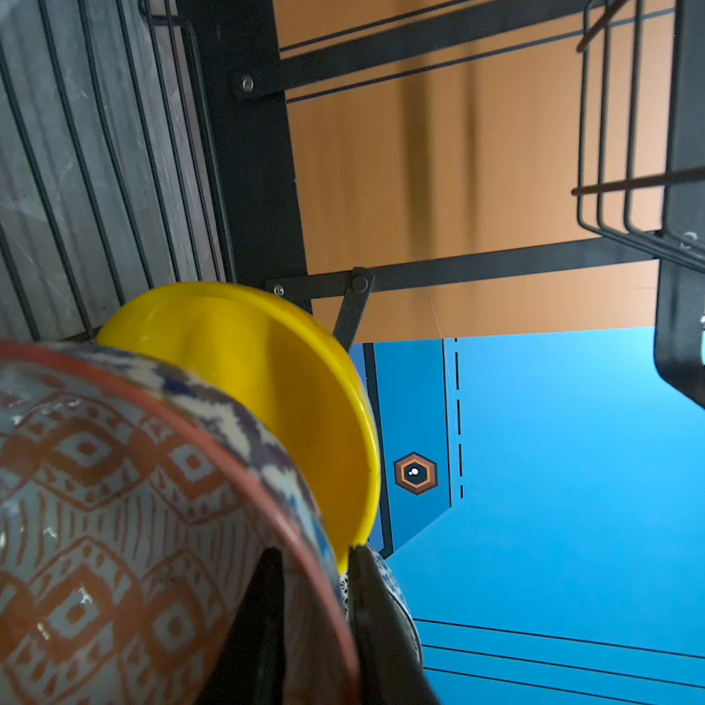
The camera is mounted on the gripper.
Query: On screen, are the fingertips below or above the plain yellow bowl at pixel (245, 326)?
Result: below
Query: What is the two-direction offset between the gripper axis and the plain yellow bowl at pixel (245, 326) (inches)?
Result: left: 1.0 in, up: 1.2 in
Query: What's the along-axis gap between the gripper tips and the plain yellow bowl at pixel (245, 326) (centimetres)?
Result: 6.1 cm
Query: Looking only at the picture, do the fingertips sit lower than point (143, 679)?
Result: no
